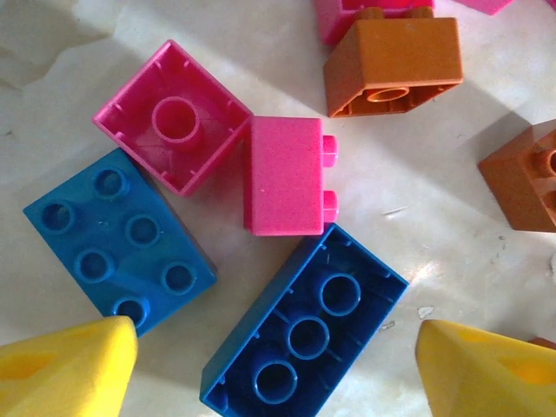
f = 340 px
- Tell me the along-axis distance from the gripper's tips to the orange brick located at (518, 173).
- about 4.5 cm
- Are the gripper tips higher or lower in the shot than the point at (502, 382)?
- higher
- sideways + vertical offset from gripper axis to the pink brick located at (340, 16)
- 2.0 cm to the right; 8.0 cm up
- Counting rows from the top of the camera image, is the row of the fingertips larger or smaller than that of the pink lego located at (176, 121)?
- larger
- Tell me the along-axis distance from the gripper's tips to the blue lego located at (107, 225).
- about 1.3 cm
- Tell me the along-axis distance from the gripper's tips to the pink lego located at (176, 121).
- about 3.2 cm
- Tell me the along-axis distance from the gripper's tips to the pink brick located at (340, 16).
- about 4.9 cm
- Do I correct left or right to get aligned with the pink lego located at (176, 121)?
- left
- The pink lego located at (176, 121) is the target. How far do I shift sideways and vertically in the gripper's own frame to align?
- 2.9 cm to the left; 5.2 cm up
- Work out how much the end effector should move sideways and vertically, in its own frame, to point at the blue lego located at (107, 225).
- 4.6 cm to the left; 2.7 cm up
